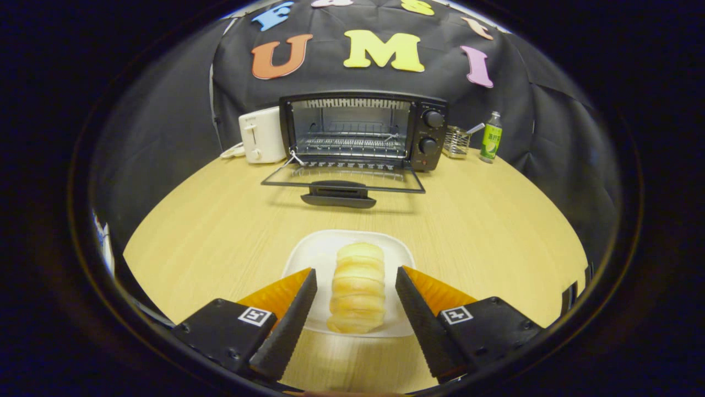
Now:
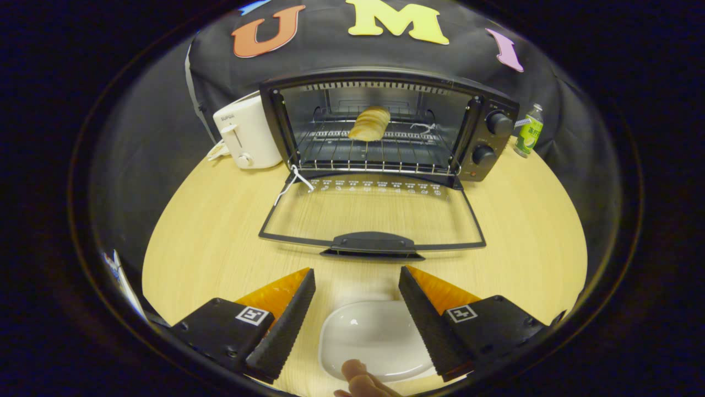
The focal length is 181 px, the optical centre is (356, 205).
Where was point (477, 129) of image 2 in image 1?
[417, 125]
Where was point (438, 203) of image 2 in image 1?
[395, 182]
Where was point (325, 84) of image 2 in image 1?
[323, 100]
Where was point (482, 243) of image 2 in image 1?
[423, 190]
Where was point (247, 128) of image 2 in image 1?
[262, 129]
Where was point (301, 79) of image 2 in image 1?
[304, 97]
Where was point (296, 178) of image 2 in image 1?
[293, 159]
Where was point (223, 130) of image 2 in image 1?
[244, 128]
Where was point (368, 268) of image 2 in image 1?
[335, 214]
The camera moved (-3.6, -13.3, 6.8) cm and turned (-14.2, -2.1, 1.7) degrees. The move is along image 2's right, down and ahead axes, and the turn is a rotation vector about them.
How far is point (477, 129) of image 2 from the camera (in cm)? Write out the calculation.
In image 1: (417, 125)
Lens distortion: too large to triangulate
Estimated depth ≈ 17.3 cm
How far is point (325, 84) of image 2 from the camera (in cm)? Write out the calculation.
In image 1: (323, 100)
Lens distortion: too large to triangulate
Estimated depth ≈ 14.5 cm
